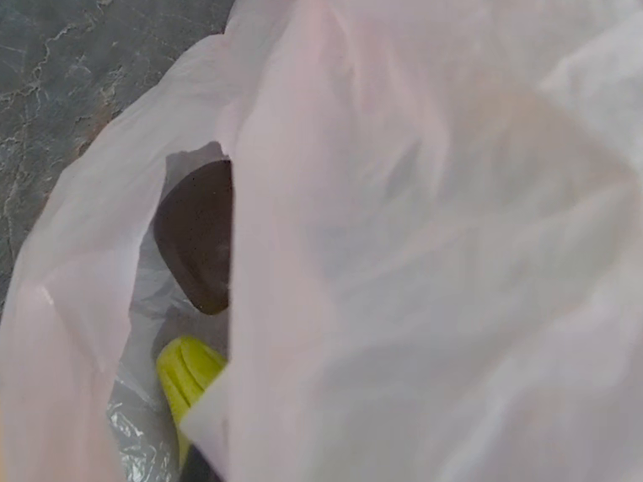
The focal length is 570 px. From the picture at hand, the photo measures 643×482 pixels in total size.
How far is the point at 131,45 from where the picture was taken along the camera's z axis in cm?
27.9

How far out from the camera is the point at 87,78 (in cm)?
26.7

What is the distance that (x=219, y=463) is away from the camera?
8.7 cm

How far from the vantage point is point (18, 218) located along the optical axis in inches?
9.73

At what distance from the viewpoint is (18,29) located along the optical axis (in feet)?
0.83

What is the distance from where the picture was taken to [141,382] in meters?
0.26

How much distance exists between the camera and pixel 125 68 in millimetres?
277
